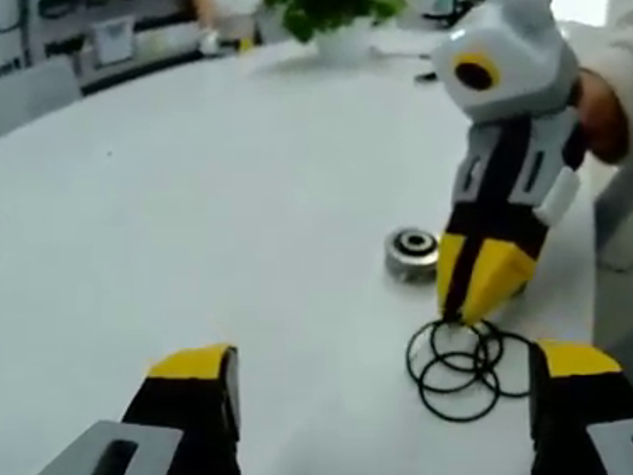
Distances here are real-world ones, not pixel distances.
1. From the point at (341, 341), how far is the point at (594, 119)? Roughly is fine.
~22 cm.
2. What's the extra depth of the point at (92, 107) beyond the point at (433, 216)? Roughly is fine.
~44 cm.
3. What is the distance between the camera and the point at (594, 119)? Roughly is fine.
~18 cm.
4. which is nearer, the point at (380, 139) or the point at (557, 172)
The point at (557, 172).
5. What's the as-the-crow-flies distance from the point at (92, 107) to the point at (433, 216)? Roughly is fine.
~85 cm.
6. How far away from the viewer does the point at (263, 301) sit? Roughly is fine.
~23 cm.
